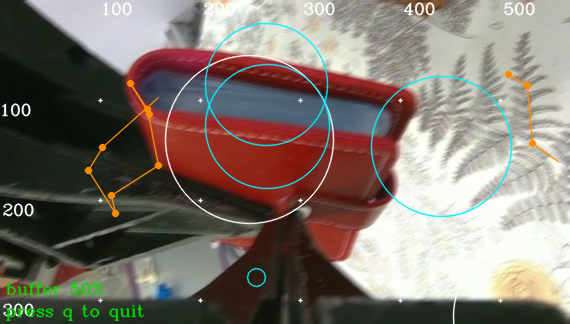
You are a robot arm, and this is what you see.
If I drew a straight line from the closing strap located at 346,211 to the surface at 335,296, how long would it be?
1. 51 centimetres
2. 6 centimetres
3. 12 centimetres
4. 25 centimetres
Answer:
2
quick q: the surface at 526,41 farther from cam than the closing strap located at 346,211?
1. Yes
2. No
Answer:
1
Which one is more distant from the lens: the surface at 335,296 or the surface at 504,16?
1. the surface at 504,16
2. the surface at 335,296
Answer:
1
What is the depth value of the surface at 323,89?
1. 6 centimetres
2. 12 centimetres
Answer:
2
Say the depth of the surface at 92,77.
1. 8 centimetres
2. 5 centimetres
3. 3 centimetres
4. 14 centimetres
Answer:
4
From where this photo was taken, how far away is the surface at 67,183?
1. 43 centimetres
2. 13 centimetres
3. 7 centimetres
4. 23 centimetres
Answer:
2
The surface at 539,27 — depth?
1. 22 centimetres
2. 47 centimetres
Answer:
1
